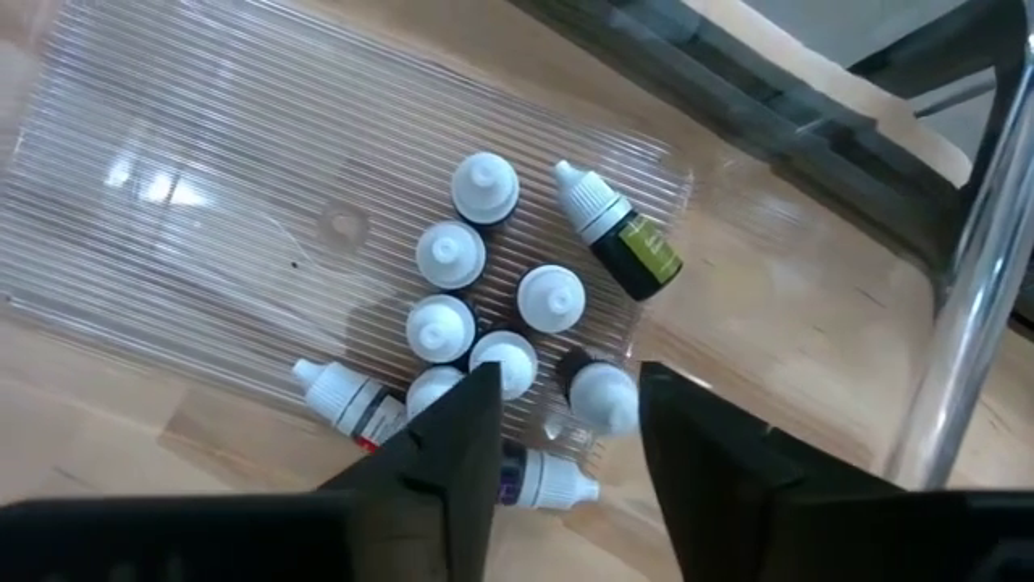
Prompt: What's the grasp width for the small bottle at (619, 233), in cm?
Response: Roughly 1.6 centimeters.

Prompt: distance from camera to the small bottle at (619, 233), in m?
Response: Roughly 0.143 meters.

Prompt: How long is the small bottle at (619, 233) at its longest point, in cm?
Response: Roughly 4.6 centimeters.

